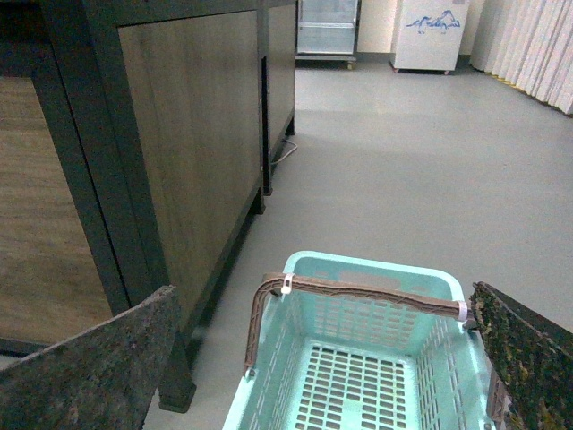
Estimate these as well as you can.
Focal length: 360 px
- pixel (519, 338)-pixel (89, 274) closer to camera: Pixel (519, 338).
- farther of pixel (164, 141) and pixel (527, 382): Pixel (164, 141).
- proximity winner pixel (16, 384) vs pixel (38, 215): Pixel (16, 384).
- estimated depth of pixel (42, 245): 45.9 centimetres.
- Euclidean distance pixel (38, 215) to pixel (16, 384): 45.3 centimetres.
